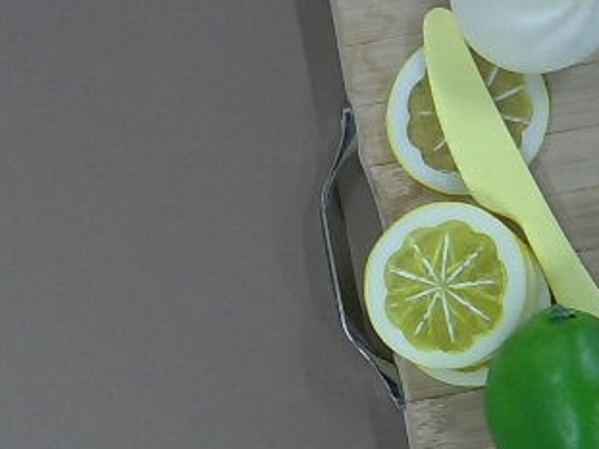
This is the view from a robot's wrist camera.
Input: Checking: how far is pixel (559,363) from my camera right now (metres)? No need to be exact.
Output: 0.30 metres
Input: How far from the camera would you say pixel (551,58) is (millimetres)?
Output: 312 millimetres
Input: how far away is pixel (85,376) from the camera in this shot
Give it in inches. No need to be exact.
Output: 14 inches
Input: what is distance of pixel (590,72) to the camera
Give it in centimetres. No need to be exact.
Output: 34 centimetres
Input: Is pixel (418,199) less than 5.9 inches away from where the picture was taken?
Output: No
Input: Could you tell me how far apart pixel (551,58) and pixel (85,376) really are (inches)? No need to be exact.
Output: 8 inches
